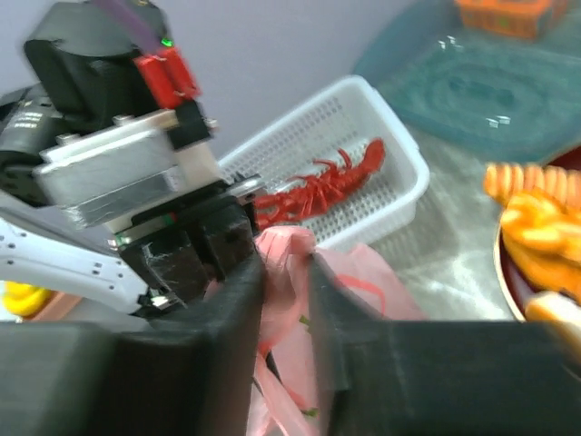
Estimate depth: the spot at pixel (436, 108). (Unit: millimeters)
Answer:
572
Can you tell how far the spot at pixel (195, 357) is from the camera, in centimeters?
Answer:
6.3
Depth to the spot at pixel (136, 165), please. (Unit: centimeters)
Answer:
11.8
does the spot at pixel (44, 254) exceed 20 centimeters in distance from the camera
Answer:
Yes.
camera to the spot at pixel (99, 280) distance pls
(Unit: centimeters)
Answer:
43.9
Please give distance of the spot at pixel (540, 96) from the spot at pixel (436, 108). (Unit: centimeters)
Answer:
14.1
